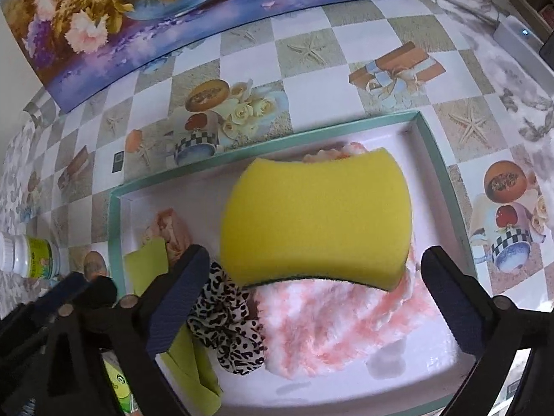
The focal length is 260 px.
- need width of the yellow sponge
Use m. Reply in plain English.
- In reality, the yellow sponge is 0.063m wide.
- What depth does the camera see the leopard scrunchie at? Use m. Reply in plain English.
- The camera is separated from the leopard scrunchie by 0.152m.
- I need to know which of the green cloth at (x=146, y=267) and the yellow sponge is farther from the camera. Reply in plain English.
- In this photo, of the green cloth at (x=146, y=267) and the yellow sponge, the more distant one is the green cloth.
- What's the range from the camera to the pink fluffy cloth at (x=329, y=326)? Use m. Reply in plain English.
- The z-distance from the camera to the pink fluffy cloth at (x=329, y=326) is 0.146m.
